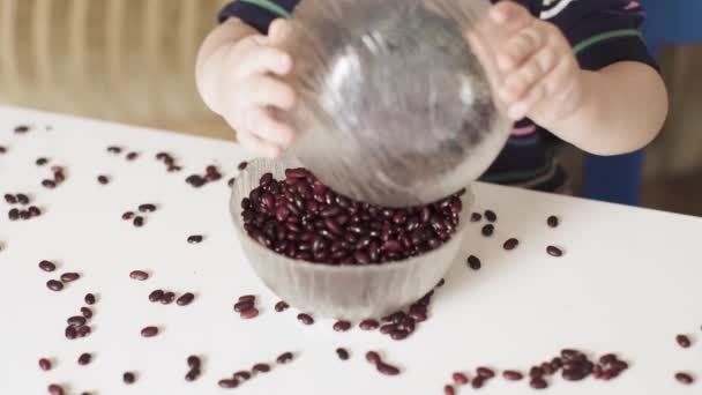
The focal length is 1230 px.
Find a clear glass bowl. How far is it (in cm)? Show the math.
Location: (341, 278)
Opposite edges: (237, 237), (431, 288)
Size in the image = √((431 − 237)² + (288 − 237)²) = 201 px
Physical size ≈ 12.0 cm
Depth = focal length × physical size / size in the image = 1230 × 12.0 / 201 = 73.4 cm
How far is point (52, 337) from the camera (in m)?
0.76
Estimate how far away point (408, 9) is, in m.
0.67
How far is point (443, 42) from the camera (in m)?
0.67
